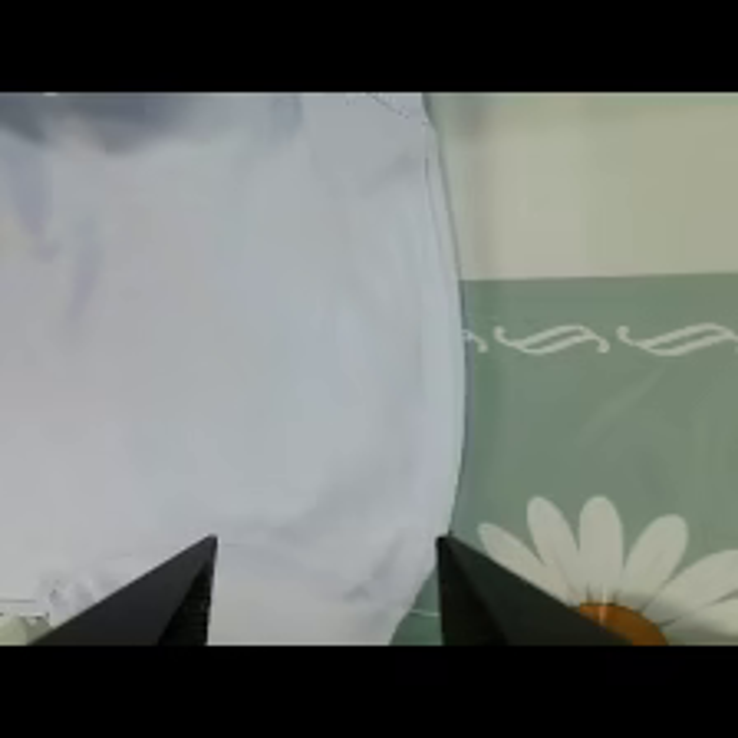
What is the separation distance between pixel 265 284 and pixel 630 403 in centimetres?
13.1

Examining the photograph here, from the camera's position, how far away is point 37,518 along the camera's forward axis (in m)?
0.41

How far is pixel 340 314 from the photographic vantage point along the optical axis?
0.27 m

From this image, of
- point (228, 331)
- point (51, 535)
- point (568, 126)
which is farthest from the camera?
point (51, 535)

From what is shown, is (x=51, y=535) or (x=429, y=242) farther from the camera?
(x=51, y=535)

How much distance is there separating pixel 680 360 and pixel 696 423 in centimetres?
2.2

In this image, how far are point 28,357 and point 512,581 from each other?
265 mm

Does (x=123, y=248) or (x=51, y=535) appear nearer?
(x=123, y=248)

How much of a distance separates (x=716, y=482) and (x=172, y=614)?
17.8 cm

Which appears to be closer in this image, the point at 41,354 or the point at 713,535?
the point at 713,535

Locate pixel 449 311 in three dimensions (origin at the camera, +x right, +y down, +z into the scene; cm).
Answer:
(4.3, -3.3, 25.0)

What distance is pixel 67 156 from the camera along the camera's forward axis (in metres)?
0.29

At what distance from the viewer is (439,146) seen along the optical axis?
0.23m

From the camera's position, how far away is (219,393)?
31.0 cm

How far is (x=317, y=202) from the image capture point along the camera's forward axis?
251 millimetres

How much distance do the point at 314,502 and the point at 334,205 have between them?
12.7 cm

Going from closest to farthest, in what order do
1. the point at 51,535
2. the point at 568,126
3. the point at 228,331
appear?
the point at 568,126
the point at 228,331
the point at 51,535

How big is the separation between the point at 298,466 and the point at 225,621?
11.7 centimetres

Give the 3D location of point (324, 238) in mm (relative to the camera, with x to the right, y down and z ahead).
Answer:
(1, -58, 257)

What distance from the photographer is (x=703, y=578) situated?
0.26 m

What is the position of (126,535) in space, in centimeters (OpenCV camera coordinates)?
(-9.8, 6.4, 38.3)

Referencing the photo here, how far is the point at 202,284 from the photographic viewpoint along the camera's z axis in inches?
11.34

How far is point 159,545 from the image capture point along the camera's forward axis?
376 mm
